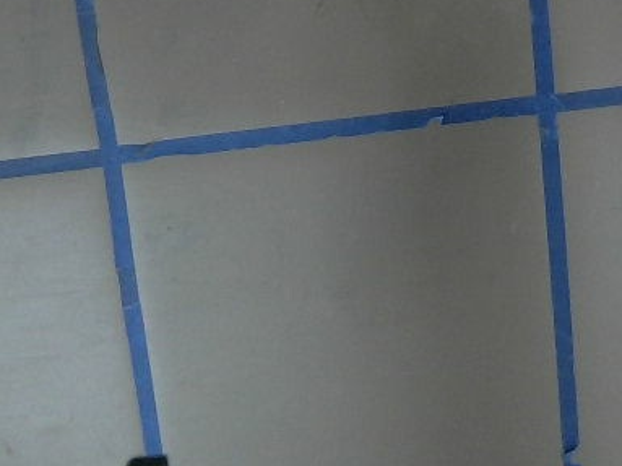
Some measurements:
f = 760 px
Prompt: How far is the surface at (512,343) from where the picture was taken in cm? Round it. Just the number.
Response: 43

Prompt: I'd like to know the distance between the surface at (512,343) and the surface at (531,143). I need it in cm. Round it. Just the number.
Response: 11

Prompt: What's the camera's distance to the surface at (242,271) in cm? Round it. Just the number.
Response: 43

